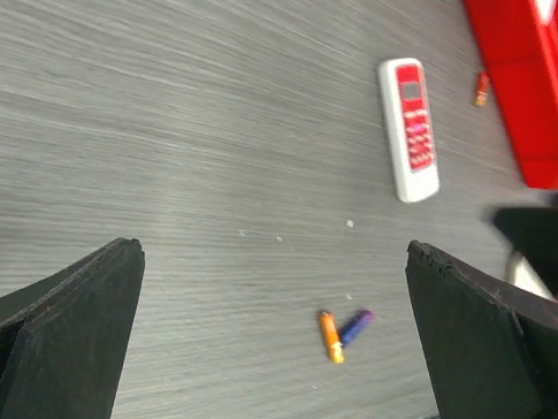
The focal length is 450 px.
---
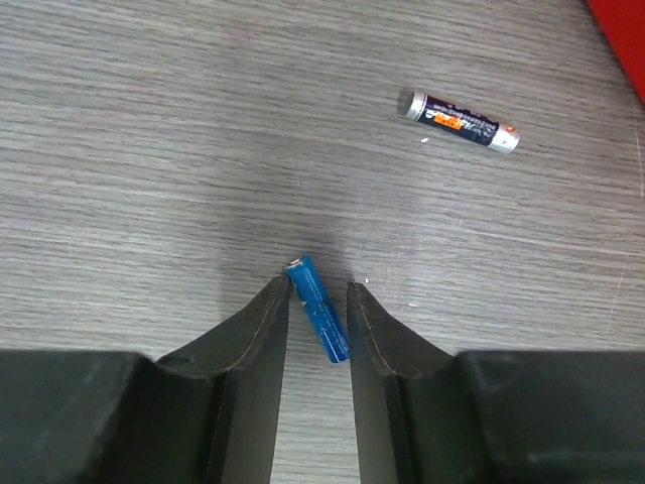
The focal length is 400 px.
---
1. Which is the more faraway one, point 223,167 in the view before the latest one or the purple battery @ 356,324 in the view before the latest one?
The purple battery @ 356,324 in the view before the latest one is more distant.
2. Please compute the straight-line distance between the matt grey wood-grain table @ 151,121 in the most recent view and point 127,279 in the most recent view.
5.8 centimeters or so.
